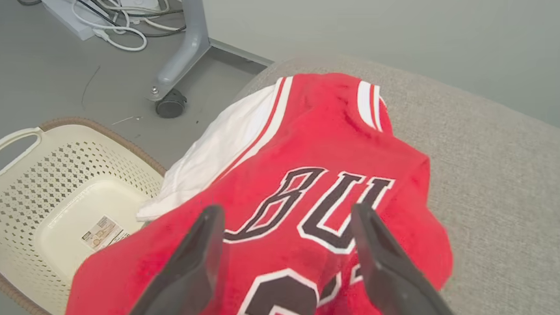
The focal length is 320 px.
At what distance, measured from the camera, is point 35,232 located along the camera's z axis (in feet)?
1.77

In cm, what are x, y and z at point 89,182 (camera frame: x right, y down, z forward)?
(-34.2, 4.6, 58.7)

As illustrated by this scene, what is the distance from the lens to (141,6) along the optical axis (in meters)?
0.88

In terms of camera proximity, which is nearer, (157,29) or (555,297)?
(555,297)

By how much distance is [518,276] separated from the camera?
0.623ft

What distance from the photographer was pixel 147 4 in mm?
891

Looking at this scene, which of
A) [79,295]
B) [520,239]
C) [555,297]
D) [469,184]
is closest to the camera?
[79,295]

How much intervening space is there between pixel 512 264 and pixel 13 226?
652 mm

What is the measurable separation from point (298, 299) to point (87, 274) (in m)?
0.11

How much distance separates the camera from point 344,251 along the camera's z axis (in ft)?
0.43

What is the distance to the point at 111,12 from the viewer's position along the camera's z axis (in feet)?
2.83

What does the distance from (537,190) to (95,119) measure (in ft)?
2.50

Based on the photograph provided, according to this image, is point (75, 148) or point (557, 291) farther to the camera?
point (75, 148)

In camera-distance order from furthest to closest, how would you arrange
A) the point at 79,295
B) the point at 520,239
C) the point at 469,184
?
the point at 469,184
the point at 520,239
the point at 79,295

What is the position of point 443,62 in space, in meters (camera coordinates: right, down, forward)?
(0.264, -0.152, 0.511)

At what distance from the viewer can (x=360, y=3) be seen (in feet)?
1.63

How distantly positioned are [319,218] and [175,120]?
0.62m

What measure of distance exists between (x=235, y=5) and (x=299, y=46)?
141mm

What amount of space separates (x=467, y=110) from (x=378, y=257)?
0.26 m

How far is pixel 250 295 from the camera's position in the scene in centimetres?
11.7

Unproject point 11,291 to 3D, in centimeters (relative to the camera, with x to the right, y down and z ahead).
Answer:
(-33.0, 16.5, 38.9)

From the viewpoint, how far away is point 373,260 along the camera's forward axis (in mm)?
78

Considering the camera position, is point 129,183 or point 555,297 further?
point 129,183
